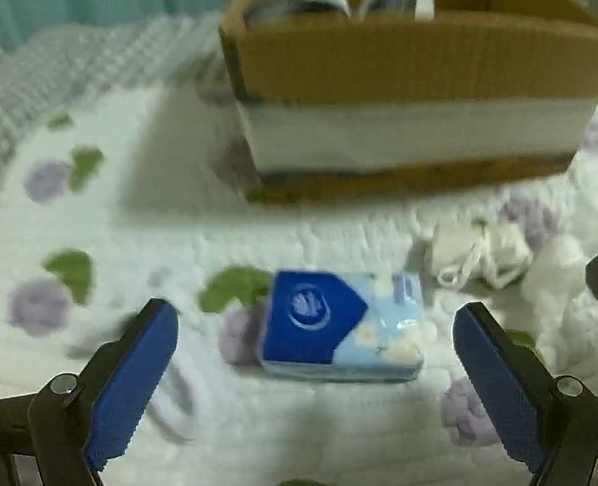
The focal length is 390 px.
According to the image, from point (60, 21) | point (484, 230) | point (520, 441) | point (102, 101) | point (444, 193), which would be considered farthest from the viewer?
point (60, 21)

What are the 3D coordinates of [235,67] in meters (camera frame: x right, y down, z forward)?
(-0.028, -0.076, 0.155)

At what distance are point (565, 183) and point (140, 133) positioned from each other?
0.31 m

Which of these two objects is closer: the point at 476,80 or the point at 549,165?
the point at 476,80

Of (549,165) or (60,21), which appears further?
(60,21)

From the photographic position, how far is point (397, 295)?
0.17 meters

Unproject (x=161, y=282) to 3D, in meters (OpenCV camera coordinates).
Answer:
(-0.076, 0.023, 0.205)

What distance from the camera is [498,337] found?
9.0 cm

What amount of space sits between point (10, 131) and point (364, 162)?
0.34m

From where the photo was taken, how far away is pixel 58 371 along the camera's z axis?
0.17 metres

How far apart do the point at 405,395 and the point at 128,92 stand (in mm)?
305

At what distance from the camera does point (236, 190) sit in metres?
0.24

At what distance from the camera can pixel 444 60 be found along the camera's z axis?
0.15 meters

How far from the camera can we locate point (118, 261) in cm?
21.1

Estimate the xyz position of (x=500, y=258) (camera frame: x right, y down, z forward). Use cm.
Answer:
(10.5, 1.0, 18.3)

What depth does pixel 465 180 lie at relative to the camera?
8.56 inches

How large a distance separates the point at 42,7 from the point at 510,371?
1.02 meters

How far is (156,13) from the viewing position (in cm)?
111.9

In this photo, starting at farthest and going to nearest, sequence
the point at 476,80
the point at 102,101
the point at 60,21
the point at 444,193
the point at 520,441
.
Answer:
the point at 60,21 → the point at 102,101 → the point at 444,193 → the point at 476,80 → the point at 520,441

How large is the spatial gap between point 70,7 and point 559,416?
3.635 feet

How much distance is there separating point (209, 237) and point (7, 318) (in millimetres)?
140

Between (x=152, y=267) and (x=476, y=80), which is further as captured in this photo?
(x=152, y=267)

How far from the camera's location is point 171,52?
0.35 metres
